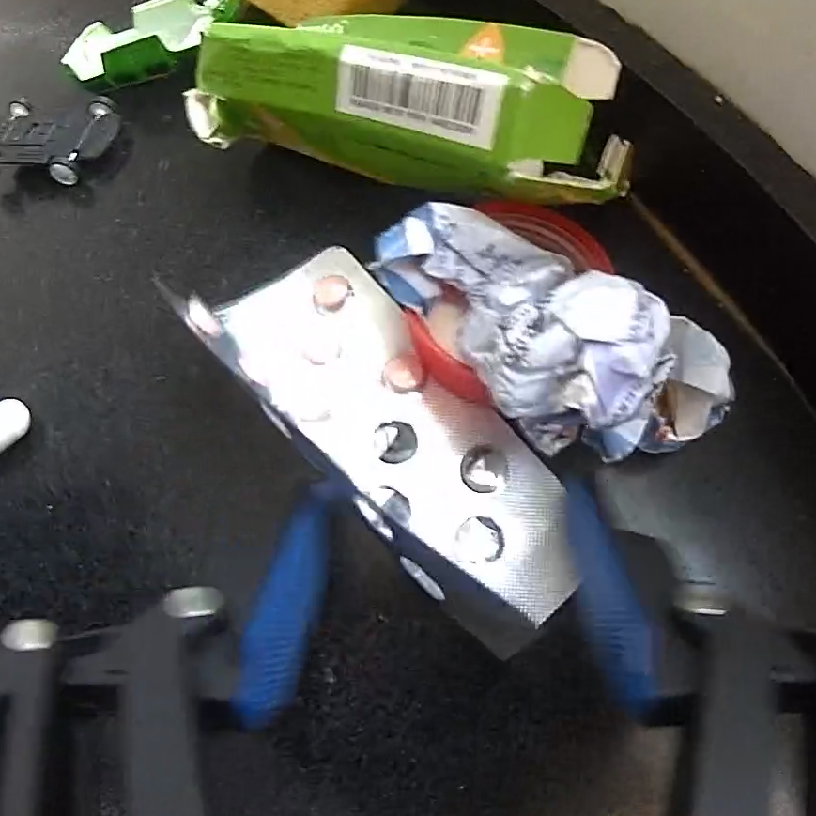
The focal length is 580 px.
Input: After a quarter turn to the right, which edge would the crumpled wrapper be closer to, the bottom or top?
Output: Bottom
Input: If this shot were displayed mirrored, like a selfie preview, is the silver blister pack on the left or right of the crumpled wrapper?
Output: Right
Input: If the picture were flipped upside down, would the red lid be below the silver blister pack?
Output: Yes
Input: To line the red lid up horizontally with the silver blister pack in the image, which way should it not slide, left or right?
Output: Right
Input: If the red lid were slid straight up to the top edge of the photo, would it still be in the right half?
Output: Yes
